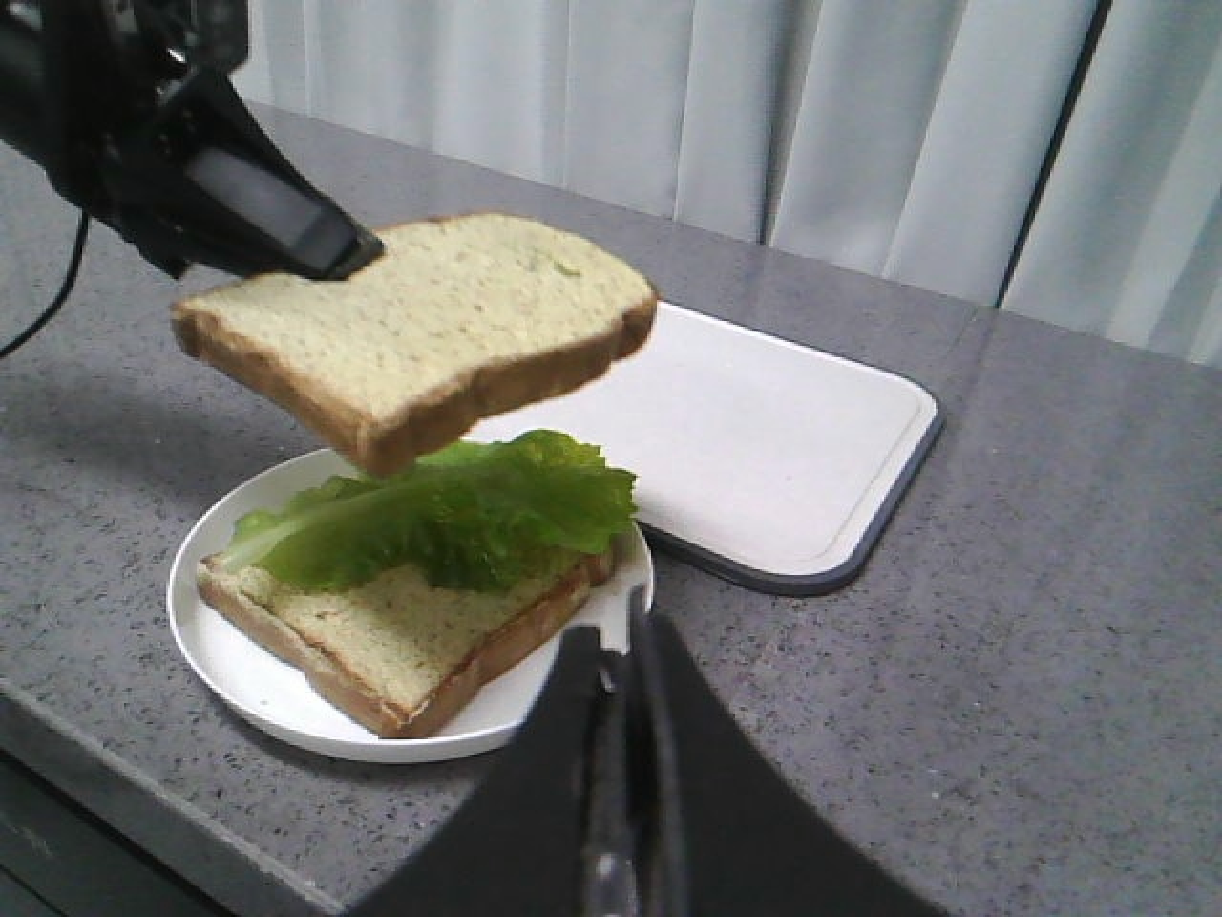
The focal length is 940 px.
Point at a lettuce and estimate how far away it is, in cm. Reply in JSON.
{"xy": [485, 514], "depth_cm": 36.5}
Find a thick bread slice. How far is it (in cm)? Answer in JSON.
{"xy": [485, 314], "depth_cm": 30.8}
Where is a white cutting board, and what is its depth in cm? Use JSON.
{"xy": [774, 449], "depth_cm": 49.8}
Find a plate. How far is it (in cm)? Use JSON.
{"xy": [260, 686], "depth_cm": 33.2}
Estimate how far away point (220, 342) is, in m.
0.287
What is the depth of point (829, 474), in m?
0.483
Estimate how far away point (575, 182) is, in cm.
86.0
